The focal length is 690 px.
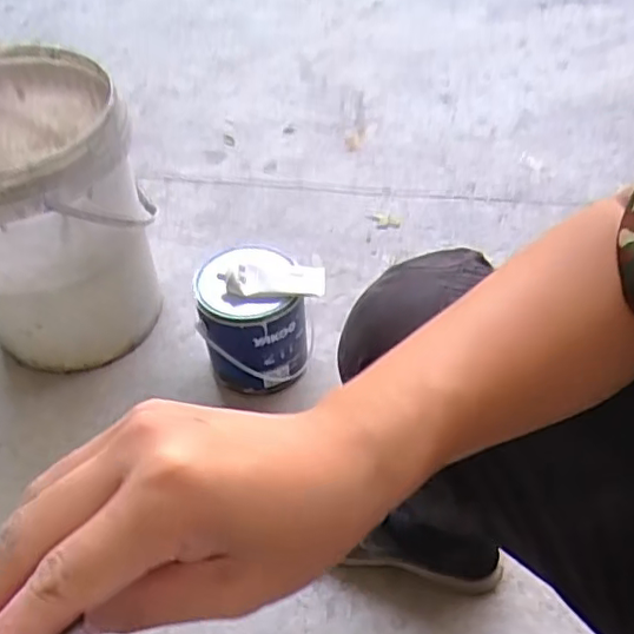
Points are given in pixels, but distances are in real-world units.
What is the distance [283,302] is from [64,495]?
71.7 centimetres

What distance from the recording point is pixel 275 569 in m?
0.22

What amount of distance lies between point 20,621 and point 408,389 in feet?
0.53

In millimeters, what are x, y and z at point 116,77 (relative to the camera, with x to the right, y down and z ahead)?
(-476, -557, 1766)

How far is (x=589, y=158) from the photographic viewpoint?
4.608 feet

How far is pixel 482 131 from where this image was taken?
1.52m

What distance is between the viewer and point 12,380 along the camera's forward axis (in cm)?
104.2

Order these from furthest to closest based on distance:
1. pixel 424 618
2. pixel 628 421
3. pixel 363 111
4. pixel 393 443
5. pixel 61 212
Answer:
pixel 363 111 → pixel 61 212 → pixel 424 618 → pixel 628 421 → pixel 393 443

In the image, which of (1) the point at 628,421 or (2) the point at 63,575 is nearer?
(2) the point at 63,575

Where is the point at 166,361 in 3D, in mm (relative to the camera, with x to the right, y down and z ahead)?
(-239, 74, 1110)

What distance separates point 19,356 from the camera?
3.488ft

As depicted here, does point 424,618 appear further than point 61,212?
No

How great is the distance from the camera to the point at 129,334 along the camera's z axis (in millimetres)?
1043

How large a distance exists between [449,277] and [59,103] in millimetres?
806

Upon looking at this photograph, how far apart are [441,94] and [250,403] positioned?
3.317 feet

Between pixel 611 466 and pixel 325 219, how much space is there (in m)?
0.97

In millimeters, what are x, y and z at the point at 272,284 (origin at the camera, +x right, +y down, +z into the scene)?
(-58, -39, 935)

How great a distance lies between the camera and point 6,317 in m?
0.99

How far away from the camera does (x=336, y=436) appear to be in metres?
0.25

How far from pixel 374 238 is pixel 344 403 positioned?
1032 mm

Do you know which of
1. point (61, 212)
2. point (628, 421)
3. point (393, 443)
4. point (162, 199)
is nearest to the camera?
point (393, 443)

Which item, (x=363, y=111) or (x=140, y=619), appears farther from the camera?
(x=363, y=111)

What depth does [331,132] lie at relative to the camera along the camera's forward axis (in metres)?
1.53
